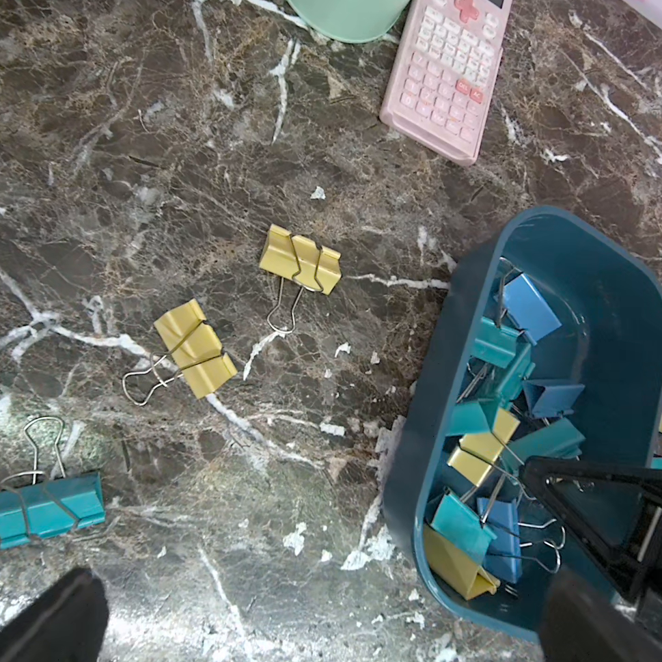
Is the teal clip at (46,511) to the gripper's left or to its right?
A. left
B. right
A.
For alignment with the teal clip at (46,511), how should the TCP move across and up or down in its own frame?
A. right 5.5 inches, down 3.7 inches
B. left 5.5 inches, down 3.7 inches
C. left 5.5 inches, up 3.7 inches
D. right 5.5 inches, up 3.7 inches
B.
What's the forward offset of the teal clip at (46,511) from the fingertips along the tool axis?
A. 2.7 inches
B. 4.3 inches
B.
